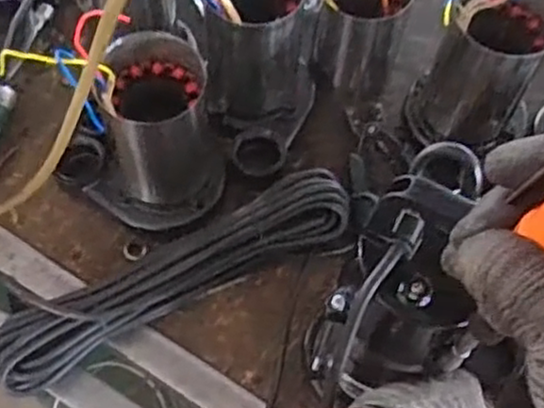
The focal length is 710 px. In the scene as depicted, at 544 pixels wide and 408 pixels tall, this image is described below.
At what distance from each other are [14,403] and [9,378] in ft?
2.809

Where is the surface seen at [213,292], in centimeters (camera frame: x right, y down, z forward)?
(-5.6, 8.4, 66.5)

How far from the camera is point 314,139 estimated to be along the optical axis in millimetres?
758

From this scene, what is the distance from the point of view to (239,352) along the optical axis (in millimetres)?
651

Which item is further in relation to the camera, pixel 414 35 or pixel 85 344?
pixel 414 35

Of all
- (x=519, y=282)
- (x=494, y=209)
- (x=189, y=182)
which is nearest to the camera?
(x=519, y=282)

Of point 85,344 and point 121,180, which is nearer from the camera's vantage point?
point 85,344

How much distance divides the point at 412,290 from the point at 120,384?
111.4 centimetres

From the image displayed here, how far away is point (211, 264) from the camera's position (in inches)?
25.75

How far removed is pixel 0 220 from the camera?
27.19 inches

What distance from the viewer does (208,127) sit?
0.729m

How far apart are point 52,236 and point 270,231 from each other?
22.2 centimetres

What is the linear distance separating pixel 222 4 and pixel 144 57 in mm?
81

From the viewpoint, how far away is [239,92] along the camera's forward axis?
726 millimetres

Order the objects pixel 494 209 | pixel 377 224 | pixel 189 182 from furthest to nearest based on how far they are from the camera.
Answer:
1. pixel 189 182
2. pixel 377 224
3. pixel 494 209

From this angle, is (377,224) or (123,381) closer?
(377,224)

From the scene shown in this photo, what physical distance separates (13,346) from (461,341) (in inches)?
15.30

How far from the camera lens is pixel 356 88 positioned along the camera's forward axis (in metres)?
0.773

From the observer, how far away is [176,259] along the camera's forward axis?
650 mm

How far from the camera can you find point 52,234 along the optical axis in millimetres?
704

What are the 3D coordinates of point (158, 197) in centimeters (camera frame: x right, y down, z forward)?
(-11.2, -0.6, 69.4)

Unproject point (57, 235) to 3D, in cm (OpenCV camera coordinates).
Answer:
(-21.6, 3.1, 70.4)

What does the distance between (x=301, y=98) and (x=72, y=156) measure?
0.810ft
